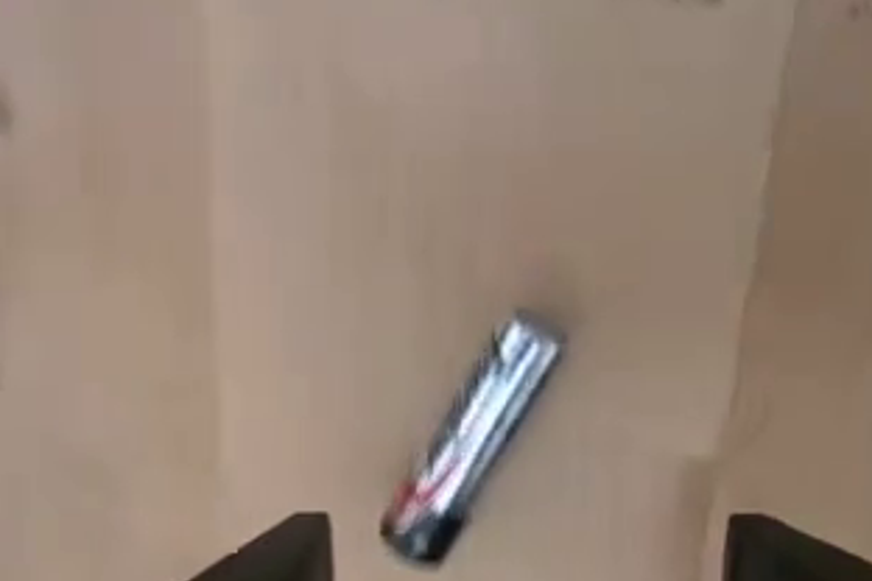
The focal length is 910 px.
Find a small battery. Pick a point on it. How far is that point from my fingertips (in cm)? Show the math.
Where the fingertips would meet: at (552, 553), depth ≈ 11.0 cm
Small battery: at (426, 512), depth ≈ 16.4 cm
Ahead = object depth - fingertip depth = 16.4 - 11.0 = 5.4 cm
Right of the fingertips ≈ -1.8 cm
Down from the fingertips ≈ 0.2 cm
Straight-line distance = sqrt(ahead^2 + right^2 + down^2) = sqrt(5.4^2 + (-1.8)^2 + 0.2^2) = 5.7 cm
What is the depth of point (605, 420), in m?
0.156
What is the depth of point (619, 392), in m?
0.154
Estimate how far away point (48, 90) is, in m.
0.155
